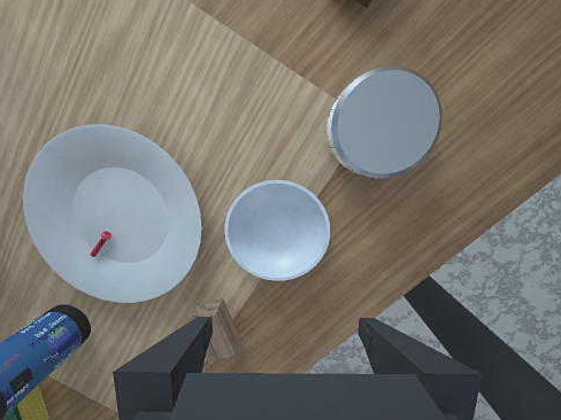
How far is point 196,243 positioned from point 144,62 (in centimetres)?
17.3

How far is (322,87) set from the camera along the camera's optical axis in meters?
0.242

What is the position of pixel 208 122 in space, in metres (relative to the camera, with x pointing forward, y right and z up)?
(0.250, -0.069, 0.082)

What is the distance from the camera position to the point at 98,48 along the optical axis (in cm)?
23.8

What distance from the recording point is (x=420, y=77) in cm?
20.6

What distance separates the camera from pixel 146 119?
250 mm

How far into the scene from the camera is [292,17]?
0.758 ft

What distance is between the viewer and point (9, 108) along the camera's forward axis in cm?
25.0

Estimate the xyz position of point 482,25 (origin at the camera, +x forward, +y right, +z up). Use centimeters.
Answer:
(23.0, 16.4, 15.1)

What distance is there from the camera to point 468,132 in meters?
0.248

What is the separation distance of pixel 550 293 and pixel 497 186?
1008mm

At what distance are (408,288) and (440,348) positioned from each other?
93.0 cm

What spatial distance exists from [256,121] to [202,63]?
0.226 feet

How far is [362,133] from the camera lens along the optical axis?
0.215 meters

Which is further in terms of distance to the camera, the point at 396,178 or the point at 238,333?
the point at 238,333
